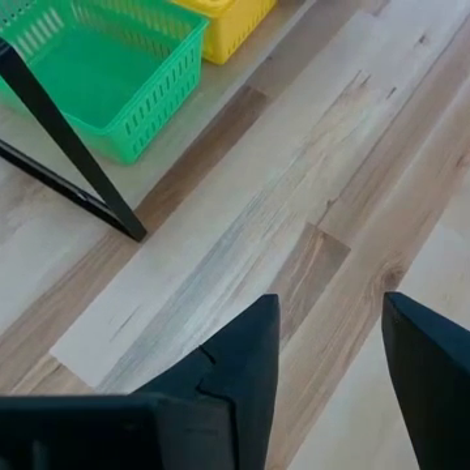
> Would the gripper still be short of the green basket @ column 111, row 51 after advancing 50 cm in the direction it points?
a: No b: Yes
a
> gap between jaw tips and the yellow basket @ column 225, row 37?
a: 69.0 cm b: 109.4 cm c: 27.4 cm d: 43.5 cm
c
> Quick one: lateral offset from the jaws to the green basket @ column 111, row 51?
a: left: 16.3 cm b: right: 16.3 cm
a
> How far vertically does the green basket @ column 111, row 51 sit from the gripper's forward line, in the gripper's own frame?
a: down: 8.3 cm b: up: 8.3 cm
b
